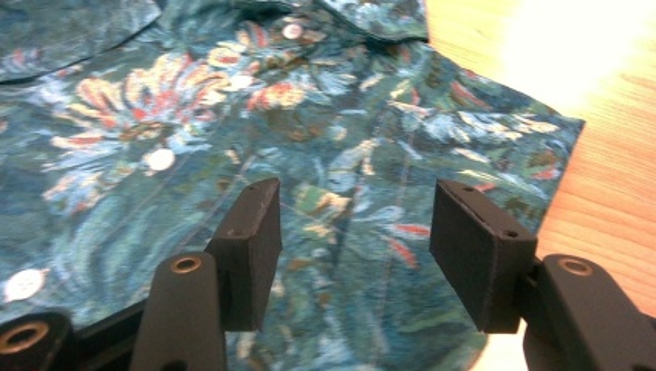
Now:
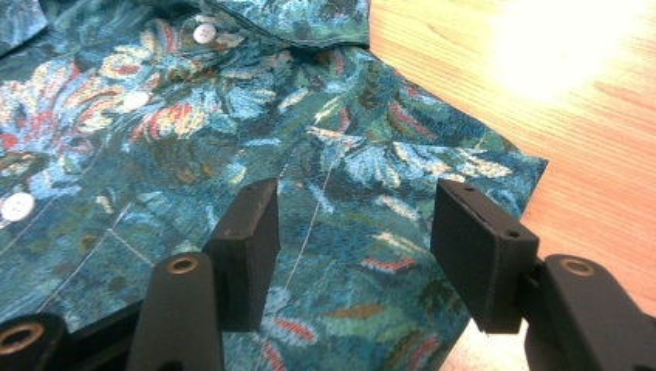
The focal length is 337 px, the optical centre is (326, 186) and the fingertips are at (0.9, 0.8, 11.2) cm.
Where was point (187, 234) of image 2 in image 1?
[301, 179]
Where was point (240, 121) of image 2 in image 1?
[332, 96]
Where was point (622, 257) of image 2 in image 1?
[655, 201]
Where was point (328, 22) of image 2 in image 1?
[396, 22]
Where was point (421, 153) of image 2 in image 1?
[482, 119]
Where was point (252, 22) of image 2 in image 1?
[344, 18]
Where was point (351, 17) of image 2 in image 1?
[415, 18]
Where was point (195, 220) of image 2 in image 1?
[305, 170]
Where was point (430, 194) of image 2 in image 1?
[496, 145]
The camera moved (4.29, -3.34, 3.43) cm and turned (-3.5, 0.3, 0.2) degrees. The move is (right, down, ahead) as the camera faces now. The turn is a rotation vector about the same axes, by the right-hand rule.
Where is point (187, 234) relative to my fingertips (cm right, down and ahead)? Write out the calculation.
In image 1: (301, 179)
Lens distortion: small
Corrected for the turn = (301, 179) rotated by (3.5, -0.3, -0.2) degrees = (299, 158)
Parallax in x = 299 - 187 = 112 px
Pixels from centre = 299 - 326 = -27 px
Depth = (focal length * move right - pixels from centre * move ahead) / parallax = (337 * 4.29 - (-27) * 3.43) / 112 = (1445.73 - (-92.61)) / 112 = 1538.34 / 112 = 13.7 cm
Right of the camera = (x - centre x) * depth / focal length = (187 - 326) * 13.7 / 337 = -5.7 cm
Down from the camera = (y - centre y) * depth / focal length = (234 - 186) * 13.7 / 337 = 2.0 cm
Offset = (right, down, depth) - fingertips = (-5.7, 2.0, 13.7) - (0.9, 0.8, 11.2) = (-6.6, 1.2, 2.5) cm
If I closed now, would that point be between the fingertips? no
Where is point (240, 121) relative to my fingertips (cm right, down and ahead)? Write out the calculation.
In image 1: (332, 96)
Lens distortion: small
Corrected for the turn = (332, 96) rotated by (3.5, -0.3, -0.2) degrees = (330, 74)
Parallax in x = 330 - 240 = 90 px
Pixels from centre = 330 - 326 = 4 px
Depth = (focal length * move right - pixels from centre * move ahead) / parallax = (337 * 4.29 - 4 * 3.43) / 90 = (1445.73 - 13.72) / 90 = 1432.01 / 90 = 15.9 cm
Right of the camera = (x - centre x) * depth / focal length = (240 - 326) * 15.9 / 337 = -4.1 cm
Down from the camera = (y - centre y) * depth / focal length = (121 - 186) * 15.9 / 337 = -3.1 cm
Offset = (right, down, depth) - fingertips = (-4.1, -3.1, 15.9) - (0.9, 0.8, 11.2) = (-5.0, -3.9, 4.7) cm
If I closed now, would that point be between the fingertips? no
